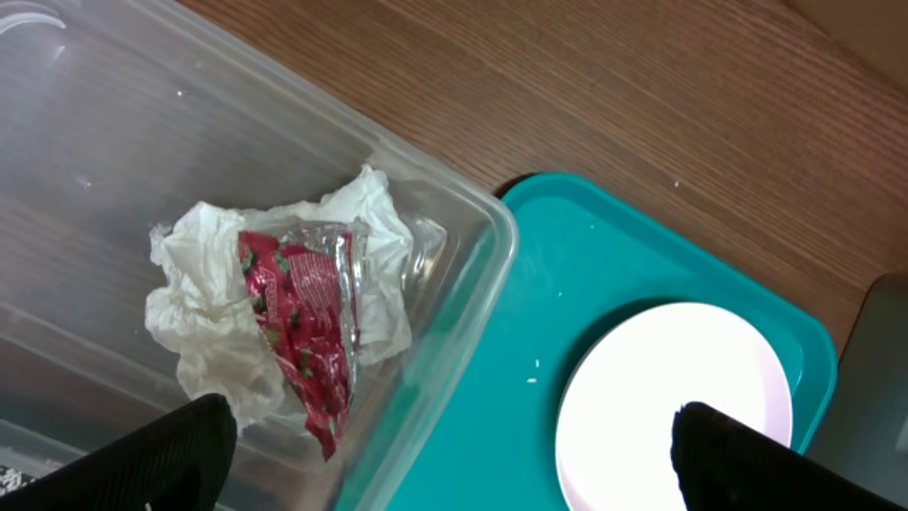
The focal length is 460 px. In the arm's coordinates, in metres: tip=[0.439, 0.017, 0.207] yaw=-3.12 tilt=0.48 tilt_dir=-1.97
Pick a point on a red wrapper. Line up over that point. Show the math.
Red wrapper: pixel (301, 267)
Going straight down, the gripper lands at: (391, 307)
Gap right in the picture: about -0.048 m
Gap up in the picture: about 0.025 m
Picture right, in the arm's axes = (cos(yaw), sin(yaw)) = (cos(-3.12), sin(-3.12)) = (-1.000, -0.022)
Picture up, in the arm's axes = (-sin(yaw), cos(yaw)) = (0.022, -1.000)
Move = gap right * picture right + gap up * picture up = -0.048 * (-1.000, -0.022) + 0.025 * (0.022, -1.000) = (0.049, -0.024) m
New position = tip + move = (0.439, 0.017) + (0.049, -0.024) = (0.488, -0.007) m
Length of the move = sqrt(0.049^2 + (-0.024)^2) = 0.055 m
Already lined up (within 0.02 m)? 0.055 >= 0.02, so no
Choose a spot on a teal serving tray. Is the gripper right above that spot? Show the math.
Teal serving tray: pixel (603, 264)
Going straight down, the gripper lands at: (391, 307)
Gap right in the picture: about 0.152 m
Gap up in the picture: about 0.024 m
Picture right, in the arm's axes = (cos(yaw), sin(yaw)) = (cos(-3.12), sin(-3.12)) = (-1.000, -0.022)
Picture up, in the arm's axes = (-sin(yaw), cos(yaw)) = (0.022, -1.000)
Move = gap right * picture right + gap up * picture up = 0.152 * (-1.000, -0.022) + 0.024 * (0.022, -1.000) = (-0.151, -0.027) m
New position = tip + move = (0.439, 0.017) + (-0.151, -0.027) = (0.288, -0.010) m
Length of the move = sqrt((-0.151)^2 + (-0.027)^2) = 0.153 m
Lined up (within 0.02 m)? 0.153 >= 0.02, so no
